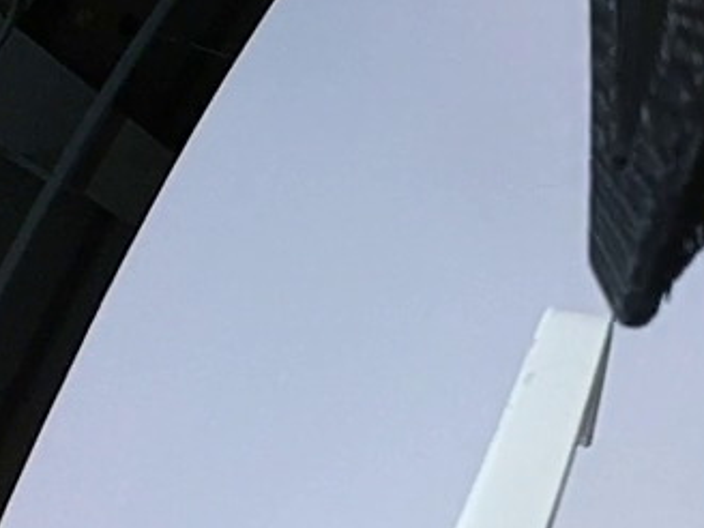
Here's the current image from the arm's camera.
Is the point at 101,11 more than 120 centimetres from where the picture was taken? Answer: yes
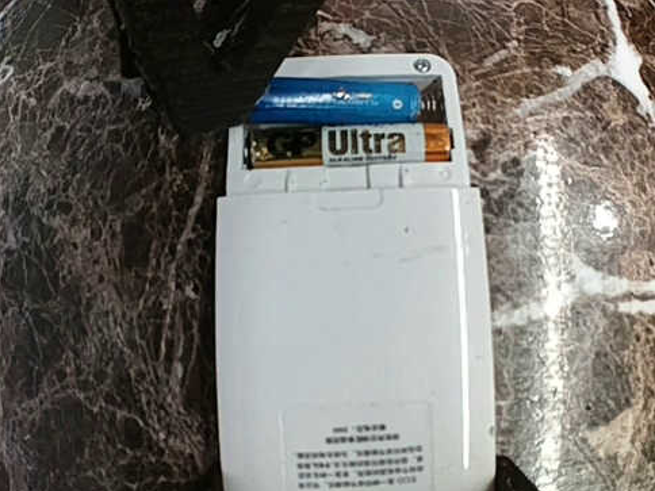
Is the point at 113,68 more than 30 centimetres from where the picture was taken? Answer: no
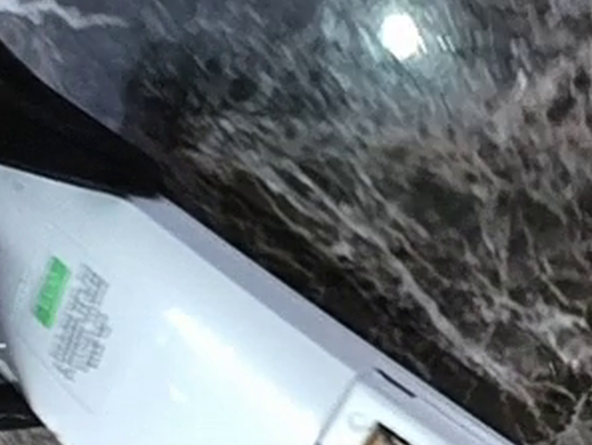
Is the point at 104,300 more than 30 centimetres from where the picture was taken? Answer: no
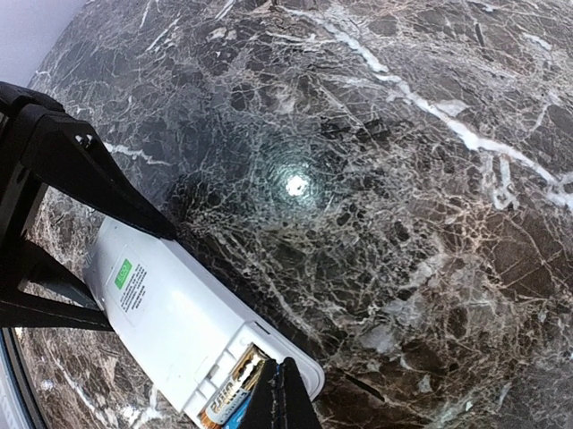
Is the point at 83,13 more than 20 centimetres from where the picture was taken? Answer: yes
